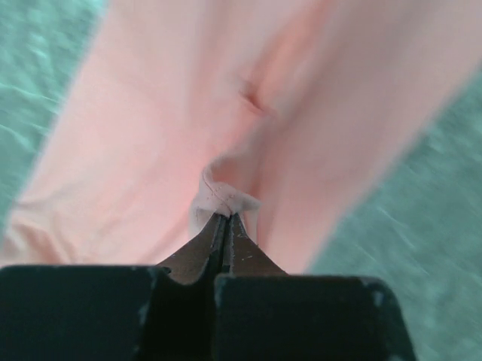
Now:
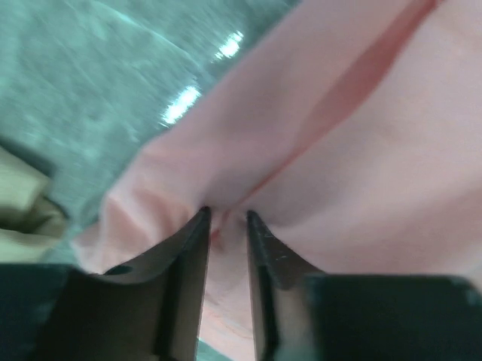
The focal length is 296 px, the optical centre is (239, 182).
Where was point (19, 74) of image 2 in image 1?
out of view
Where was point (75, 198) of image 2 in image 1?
out of view
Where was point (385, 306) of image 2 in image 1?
on the gripper
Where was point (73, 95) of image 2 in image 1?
out of view
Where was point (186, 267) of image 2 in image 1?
on the gripper
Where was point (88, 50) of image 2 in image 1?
out of view
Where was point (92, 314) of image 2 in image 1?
on the gripper
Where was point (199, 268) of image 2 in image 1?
on the gripper
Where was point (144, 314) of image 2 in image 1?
on the gripper
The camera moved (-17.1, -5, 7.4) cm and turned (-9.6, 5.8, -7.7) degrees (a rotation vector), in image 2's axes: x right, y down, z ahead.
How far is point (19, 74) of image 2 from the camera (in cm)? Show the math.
In image 1: out of view, so can't triangulate
Depth by eye ≈ 13.2 cm
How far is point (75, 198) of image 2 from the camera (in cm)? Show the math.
In image 1: out of view, so can't triangulate
Depth by eye ≈ 16.1 cm
